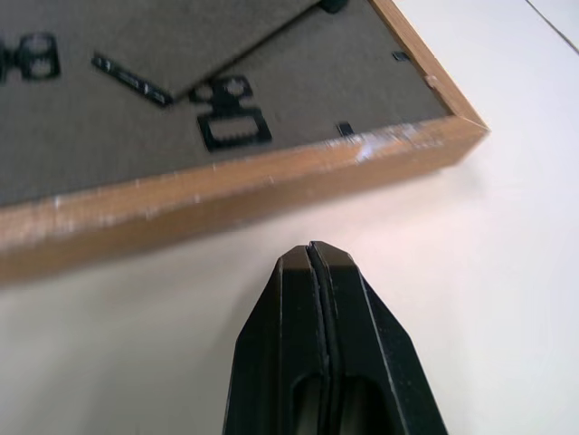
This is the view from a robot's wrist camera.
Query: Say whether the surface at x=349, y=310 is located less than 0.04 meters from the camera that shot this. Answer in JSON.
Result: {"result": false}
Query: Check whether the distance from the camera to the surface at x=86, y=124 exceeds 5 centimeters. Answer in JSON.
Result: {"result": true}
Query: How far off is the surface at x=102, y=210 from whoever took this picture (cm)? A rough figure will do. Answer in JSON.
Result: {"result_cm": 9}
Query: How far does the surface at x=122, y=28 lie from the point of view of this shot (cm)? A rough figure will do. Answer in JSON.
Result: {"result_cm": 13}
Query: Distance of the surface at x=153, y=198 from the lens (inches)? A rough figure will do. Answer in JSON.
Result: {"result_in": 4}
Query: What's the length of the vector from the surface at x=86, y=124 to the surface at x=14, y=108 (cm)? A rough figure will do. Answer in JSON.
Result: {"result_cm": 2}
